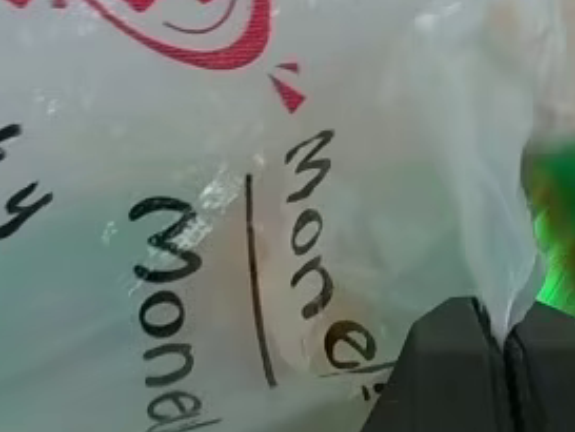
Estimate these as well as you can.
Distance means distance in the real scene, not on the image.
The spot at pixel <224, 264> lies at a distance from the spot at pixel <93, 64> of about 1.4 inches.
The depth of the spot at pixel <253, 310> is 4.6 inches.
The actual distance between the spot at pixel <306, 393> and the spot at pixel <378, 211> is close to 1.0 inches.
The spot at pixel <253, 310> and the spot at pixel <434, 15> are 2.1 inches apart.
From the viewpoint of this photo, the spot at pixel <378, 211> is 4.5 inches away.
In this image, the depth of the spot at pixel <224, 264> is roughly 4.7 inches.
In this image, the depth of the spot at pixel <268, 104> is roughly 5.0 inches.
